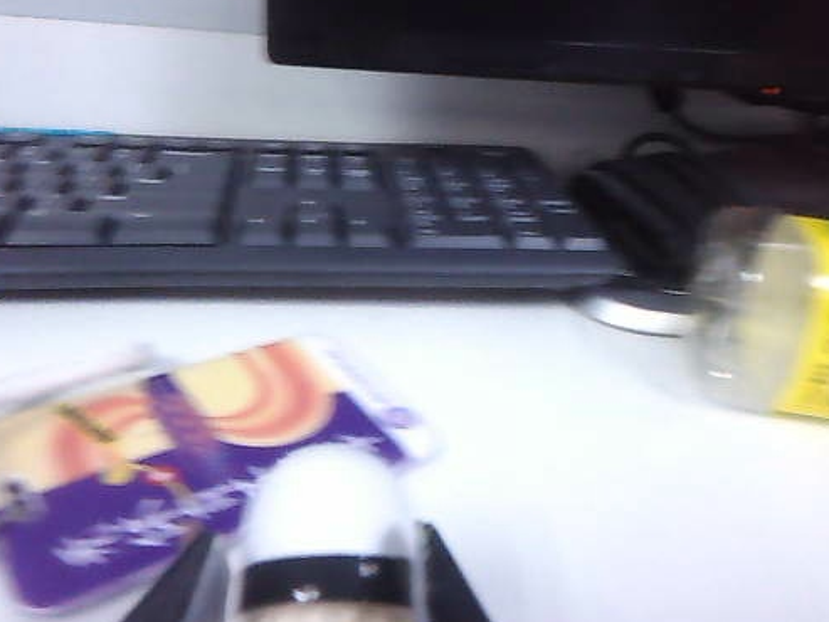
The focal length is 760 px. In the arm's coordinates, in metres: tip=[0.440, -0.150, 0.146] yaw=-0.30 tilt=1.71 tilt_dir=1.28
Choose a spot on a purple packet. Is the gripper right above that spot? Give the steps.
Purple packet: pixel (182, 469)
Spot straight below the gripper: (321, 549)
Offset right in the picture: about -0.039 m
Offset up in the picture: about 0.085 m
Picture right, in the arm's axes = (cos(yaw), sin(yaw)) = (cos(-0.30), sin(-0.30)) = (0.955, -0.296)
Picture up, in the arm's axes = (-sin(yaw), cos(yaw)) = (0.296, 0.955)
Move = offset right * picture right + offset up * picture up = -0.039 * (0.955, -0.296) + 0.085 * (0.296, 0.955) = (-0.012, 0.093) m
New position = tip + move = (0.440, -0.150) + (-0.012, 0.093) = (0.428, -0.057) m
Length of the move = sqrt((-0.012)^2 + 0.093^2) = 0.094 m
Lined up (within 0.02 m)? 0.094 >= 0.02, so no
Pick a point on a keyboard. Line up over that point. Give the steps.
Keyboard: pixel (182, 192)
Spot straight below the gripper: (321, 549)
Offset right in the picture: about -0.075 m
Offset up in the picture: about 0.218 m
Picture right, in the arm's axes = (cos(yaw), sin(yaw)) = (cos(-0.30), sin(-0.30)) = (0.955, -0.296)
Picture up, in the arm's axes = (-sin(yaw), cos(yaw)) = (0.296, 0.955)
Move = offset right * picture right + offset up * picture up = -0.075 * (0.955, -0.296) + 0.218 * (0.296, 0.955) = (-0.007, 0.230) m
New position = tip + move = (0.440, -0.150) + (-0.007, 0.230) = (0.433, 0.080) m
Length of the move = sqrt((-0.007)^2 + 0.230^2) = 0.230 m
Lined up already (within 0.02 m)? 0.230 >= 0.02, so no
